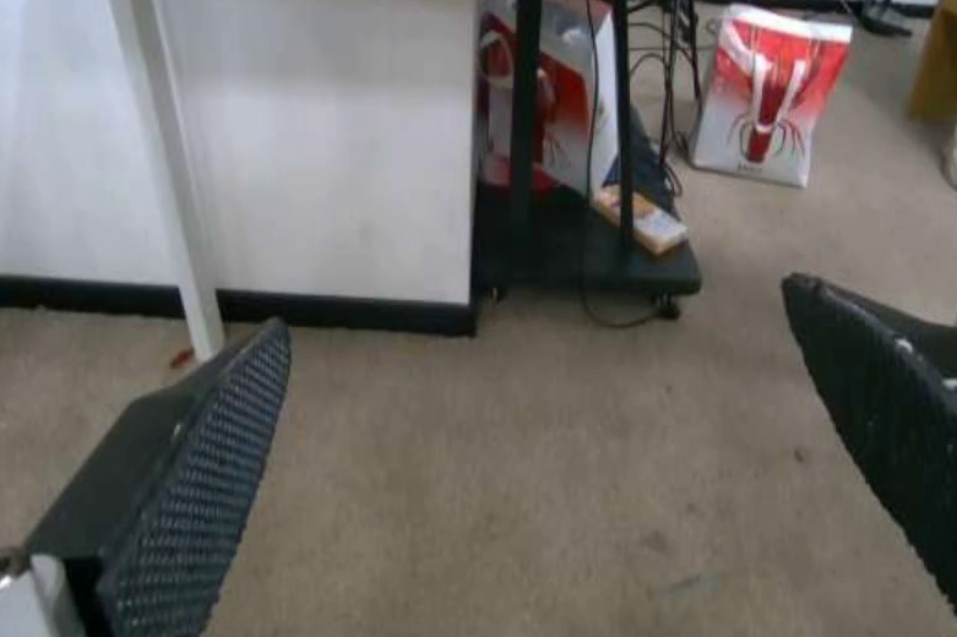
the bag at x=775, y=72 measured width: 28.3 cm
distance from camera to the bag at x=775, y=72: 143.0 cm
